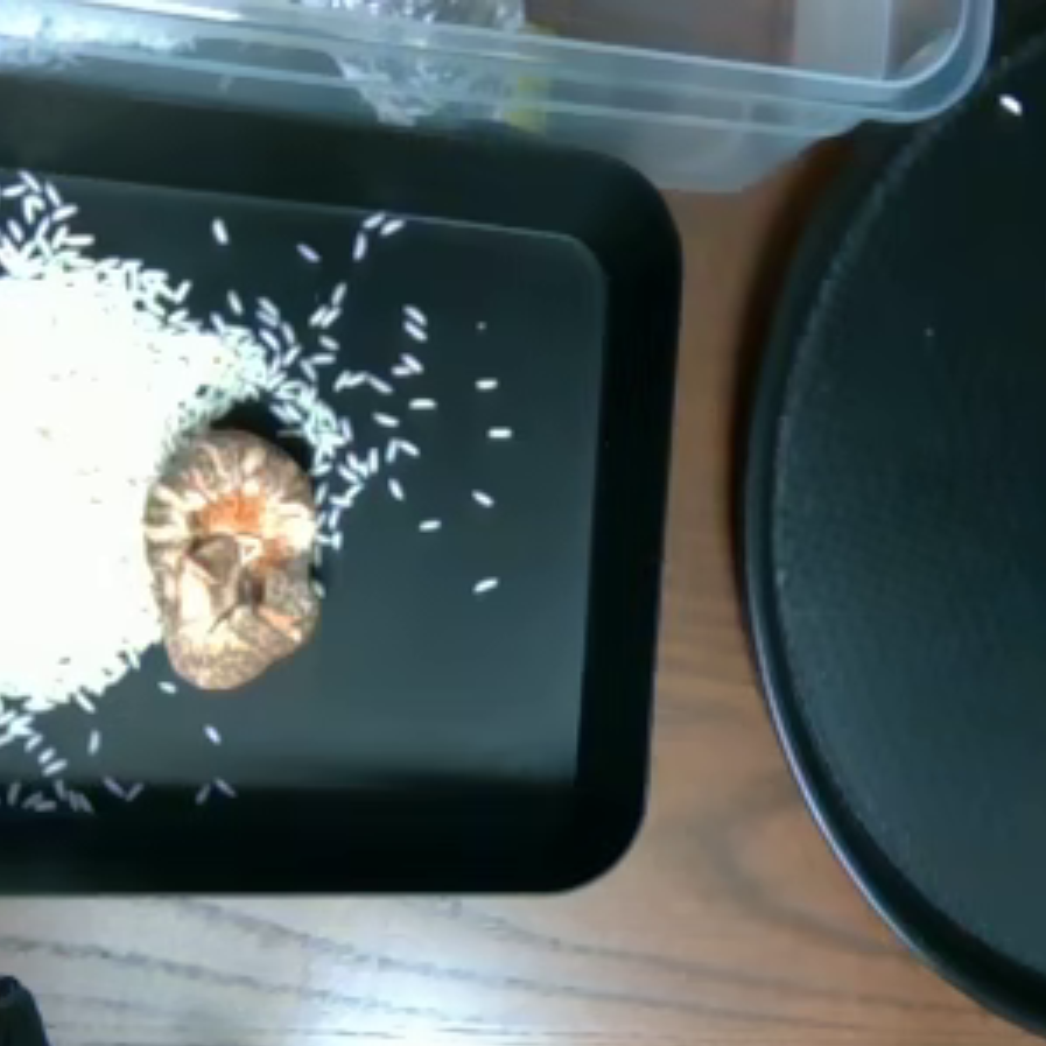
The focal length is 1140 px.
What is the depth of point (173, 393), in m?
0.30
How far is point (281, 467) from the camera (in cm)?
28.8
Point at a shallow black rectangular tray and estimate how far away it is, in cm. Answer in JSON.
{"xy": [439, 757], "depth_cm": 32.3}
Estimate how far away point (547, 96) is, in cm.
24.1
